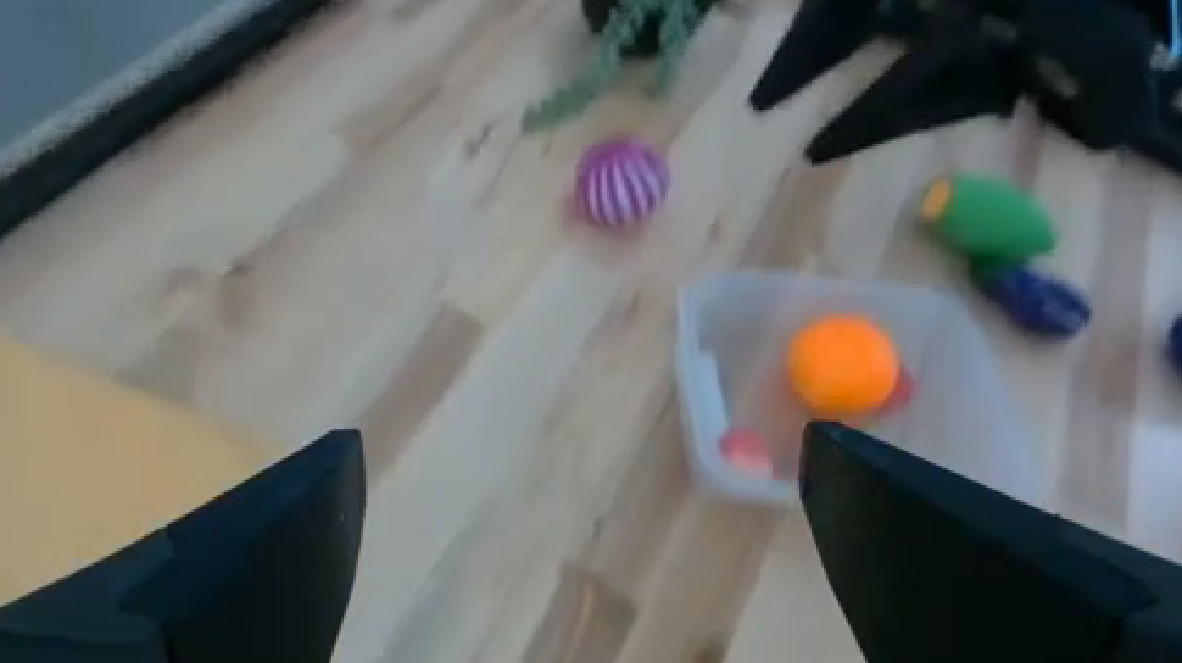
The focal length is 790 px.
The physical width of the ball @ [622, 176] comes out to five centimetres.
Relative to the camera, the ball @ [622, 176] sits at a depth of forty-five centimetres.
